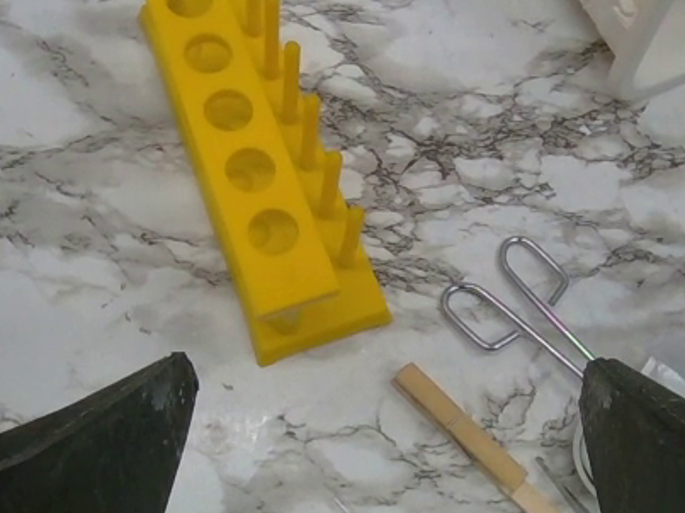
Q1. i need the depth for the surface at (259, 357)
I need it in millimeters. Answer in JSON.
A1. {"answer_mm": 366}

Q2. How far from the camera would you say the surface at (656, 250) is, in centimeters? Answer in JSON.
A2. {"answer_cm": 41.9}

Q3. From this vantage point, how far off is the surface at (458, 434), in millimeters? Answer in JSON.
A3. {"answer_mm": 351}

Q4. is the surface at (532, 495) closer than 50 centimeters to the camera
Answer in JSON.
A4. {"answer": true}

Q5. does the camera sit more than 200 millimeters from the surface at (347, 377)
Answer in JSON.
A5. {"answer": true}

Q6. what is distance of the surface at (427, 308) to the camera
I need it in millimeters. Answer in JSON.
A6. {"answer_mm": 390}

